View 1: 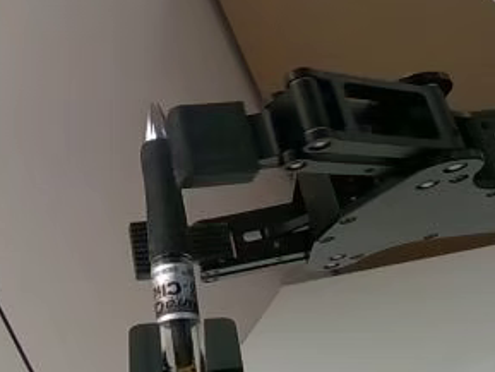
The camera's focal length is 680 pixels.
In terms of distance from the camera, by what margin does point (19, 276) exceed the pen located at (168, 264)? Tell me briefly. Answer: 396 millimeters more distance.
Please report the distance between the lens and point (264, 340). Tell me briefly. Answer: 842 millimeters or so.
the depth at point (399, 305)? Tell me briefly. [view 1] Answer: Roughly 814 millimeters.
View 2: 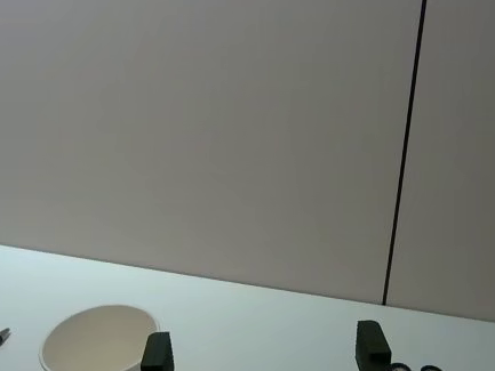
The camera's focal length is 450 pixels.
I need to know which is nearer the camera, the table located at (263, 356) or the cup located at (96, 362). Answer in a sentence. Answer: It looks like the cup is nearer.
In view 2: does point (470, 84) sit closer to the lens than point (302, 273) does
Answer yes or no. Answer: yes
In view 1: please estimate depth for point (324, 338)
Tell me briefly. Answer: Approximately 804 millimeters.
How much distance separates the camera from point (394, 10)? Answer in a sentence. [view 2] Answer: The camera is 434 millimeters from point (394, 10).
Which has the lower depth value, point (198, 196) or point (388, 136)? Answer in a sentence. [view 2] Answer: Point (388, 136) is closer.
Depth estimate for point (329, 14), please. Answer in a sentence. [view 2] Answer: That's 452 millimeters.
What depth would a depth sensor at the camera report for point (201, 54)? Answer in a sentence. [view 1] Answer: The depth is 906 millimeters.
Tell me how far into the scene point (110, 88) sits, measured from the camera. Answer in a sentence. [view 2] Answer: Its depth is about 559 millimeters.
